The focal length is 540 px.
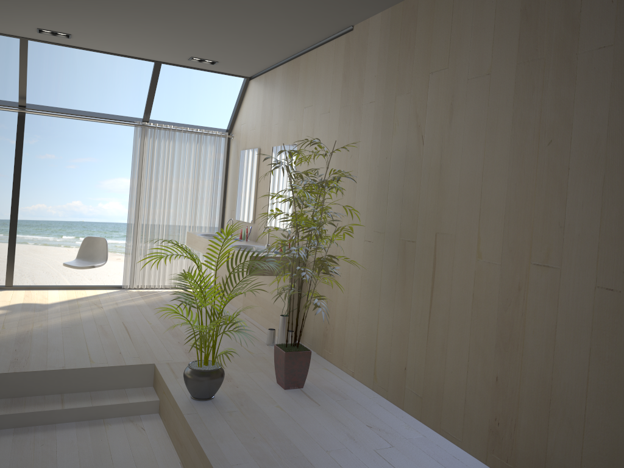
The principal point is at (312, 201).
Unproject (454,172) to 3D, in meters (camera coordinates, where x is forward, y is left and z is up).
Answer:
(3.20, -0.84, 0.17)

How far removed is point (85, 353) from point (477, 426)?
2.91 metres

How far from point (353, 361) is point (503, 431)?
149 cm

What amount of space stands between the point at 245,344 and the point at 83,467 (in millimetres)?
1870

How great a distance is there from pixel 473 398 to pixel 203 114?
15.1 metres

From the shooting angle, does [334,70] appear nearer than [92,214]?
Yes

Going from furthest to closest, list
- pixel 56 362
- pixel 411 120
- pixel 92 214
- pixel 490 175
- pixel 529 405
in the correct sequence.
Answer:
pixel 92 214 > pixel 56 362 > pixel 411 120 > pixel 490 175 > pixel 529 405

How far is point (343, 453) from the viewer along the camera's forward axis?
2.82 meters

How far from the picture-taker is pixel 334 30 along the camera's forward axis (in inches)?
180

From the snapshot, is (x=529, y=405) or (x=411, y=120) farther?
(x=411, y=120)

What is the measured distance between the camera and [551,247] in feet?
8.37

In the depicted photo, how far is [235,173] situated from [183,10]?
113 inches

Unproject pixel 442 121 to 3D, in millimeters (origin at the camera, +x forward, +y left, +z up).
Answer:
(3323, -805, 493)

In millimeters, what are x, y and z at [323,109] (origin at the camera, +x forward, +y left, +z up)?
(4816, -101, 824)

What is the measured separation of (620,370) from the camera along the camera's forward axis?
221 centimetres

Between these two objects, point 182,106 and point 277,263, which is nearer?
point 277,263

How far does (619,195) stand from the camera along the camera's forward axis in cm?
226

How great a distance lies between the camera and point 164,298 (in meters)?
6.41

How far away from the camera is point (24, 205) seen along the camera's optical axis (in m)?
15.3

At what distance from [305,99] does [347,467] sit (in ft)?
11.2

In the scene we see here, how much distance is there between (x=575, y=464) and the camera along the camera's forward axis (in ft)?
7.74

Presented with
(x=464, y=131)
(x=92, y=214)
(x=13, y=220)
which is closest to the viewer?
(x=464, y=131)

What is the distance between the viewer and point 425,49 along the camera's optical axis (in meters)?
3.53
